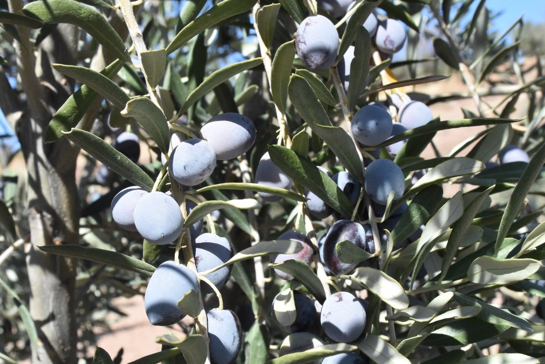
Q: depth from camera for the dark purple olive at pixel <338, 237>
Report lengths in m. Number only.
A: 0.336
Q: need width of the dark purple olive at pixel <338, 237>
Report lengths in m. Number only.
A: 0.017
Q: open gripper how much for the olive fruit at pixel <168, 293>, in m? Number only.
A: 0.020
